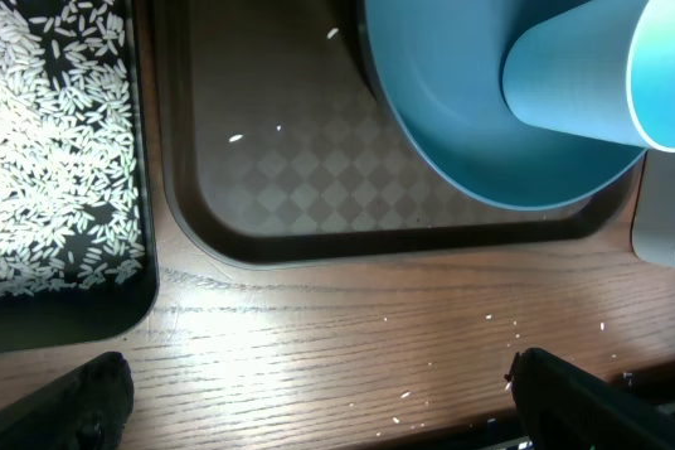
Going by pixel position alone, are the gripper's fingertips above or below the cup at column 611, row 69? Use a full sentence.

In the 2D image, the gripper's fingertips are below the cup at column 611, row 69.

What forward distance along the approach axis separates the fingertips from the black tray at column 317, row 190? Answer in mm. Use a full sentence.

Counting only the direction the gripper points, the black tray at column 317, row 190 is ahead of the jaw tips by 139 millimetres.

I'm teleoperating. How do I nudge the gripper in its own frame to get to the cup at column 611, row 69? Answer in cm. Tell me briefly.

Move 11.9 centimetres right, 5.7 centimetres up and 10.5 centimetres forward.

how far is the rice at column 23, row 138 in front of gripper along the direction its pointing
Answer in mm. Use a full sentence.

Counting only the direction the gripper points, the rice at column 23, row 138 is ahead of the jaw tips by 104 millimetres.

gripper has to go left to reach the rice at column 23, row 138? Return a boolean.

True

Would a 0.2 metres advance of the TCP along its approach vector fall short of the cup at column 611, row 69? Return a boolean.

False

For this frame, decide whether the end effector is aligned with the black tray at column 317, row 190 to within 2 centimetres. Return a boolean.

True

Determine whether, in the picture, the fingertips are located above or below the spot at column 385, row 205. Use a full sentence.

In the picture, the fingertips are below the spot at column 385, row 205.

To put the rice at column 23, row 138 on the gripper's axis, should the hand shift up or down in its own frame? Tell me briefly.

The gripper should go up.

